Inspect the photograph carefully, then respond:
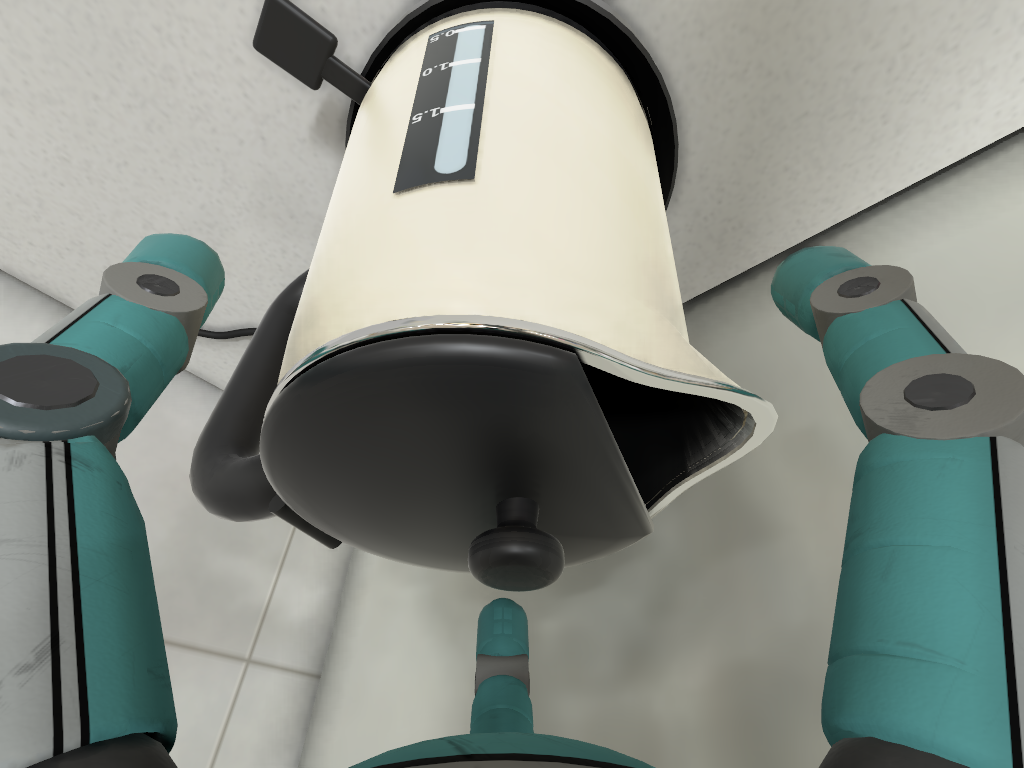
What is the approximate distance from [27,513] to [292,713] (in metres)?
0.416

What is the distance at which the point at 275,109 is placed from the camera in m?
0.267

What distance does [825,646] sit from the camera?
20.6 centimetres

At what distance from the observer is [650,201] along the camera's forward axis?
0.166 m

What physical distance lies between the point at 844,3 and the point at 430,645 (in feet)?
1.438

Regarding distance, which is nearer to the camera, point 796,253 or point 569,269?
point 569,269

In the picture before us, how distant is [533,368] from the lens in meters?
0.098

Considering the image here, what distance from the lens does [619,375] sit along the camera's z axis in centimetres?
10.8

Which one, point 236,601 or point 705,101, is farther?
point 236,601

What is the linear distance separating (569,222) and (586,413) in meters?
0.051

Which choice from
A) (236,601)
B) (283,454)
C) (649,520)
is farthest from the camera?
(236,601)

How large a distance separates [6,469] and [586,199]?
12.9 cm

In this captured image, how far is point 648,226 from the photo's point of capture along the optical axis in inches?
6.03

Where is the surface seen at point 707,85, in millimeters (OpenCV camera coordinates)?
(101, -155, 252)

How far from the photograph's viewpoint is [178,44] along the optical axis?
0.806ft

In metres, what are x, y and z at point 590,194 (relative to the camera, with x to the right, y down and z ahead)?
(0.022, -0.054, 0.138)

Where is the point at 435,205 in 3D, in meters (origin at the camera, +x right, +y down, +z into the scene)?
(-0.019, -0.045, 0.124)

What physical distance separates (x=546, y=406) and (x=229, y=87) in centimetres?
27.5

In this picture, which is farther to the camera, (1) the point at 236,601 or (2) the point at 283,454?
(1) the point at 236,601

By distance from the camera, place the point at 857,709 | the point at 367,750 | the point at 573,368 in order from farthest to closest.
the point at 367,750, the point at 573,368, the point at 857,709

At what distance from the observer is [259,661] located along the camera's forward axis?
0.378 metres

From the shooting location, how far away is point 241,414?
0.207 meters

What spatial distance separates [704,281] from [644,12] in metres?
0.169
